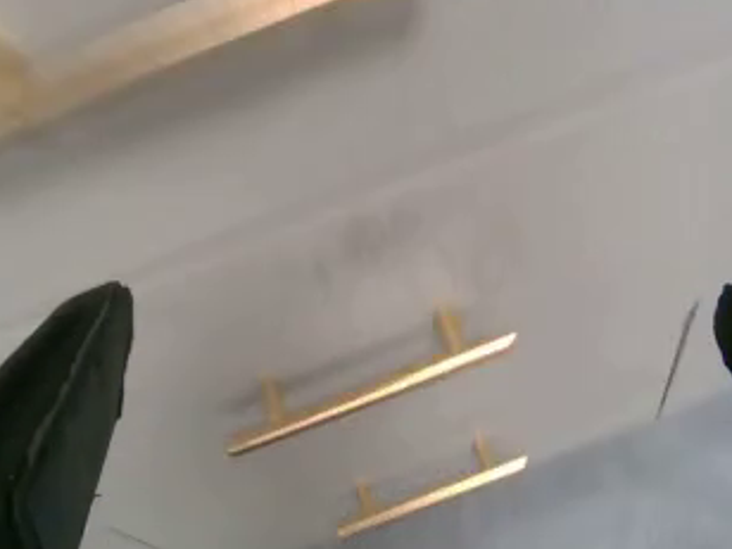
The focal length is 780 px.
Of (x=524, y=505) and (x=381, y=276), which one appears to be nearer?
(x=381, y=276)

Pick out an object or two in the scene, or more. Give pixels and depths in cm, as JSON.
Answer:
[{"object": "top handle", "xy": [186, 29], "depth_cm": 22.8}]

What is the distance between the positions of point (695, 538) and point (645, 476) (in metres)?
0.080

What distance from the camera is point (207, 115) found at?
0.257m

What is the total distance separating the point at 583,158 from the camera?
346 millimetres

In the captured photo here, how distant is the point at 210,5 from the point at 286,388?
0.242 meters

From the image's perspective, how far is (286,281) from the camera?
0.346 meters

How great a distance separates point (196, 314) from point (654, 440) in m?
0.617

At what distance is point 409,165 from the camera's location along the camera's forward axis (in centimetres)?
31.1

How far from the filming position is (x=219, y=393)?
40.3 centimetres

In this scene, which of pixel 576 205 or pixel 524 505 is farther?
pixel 524 505

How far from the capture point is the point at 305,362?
40.8 cm

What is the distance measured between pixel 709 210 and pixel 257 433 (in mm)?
287

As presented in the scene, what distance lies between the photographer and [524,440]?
63.0 cm

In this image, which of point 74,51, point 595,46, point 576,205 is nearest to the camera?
point 74,51

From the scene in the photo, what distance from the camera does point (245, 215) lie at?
30.1cm

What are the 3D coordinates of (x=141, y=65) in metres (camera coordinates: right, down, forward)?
(-0.067, -0.062, 0.232)

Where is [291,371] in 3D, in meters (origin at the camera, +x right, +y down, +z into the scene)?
(-0.040, 0.052, 0.410)
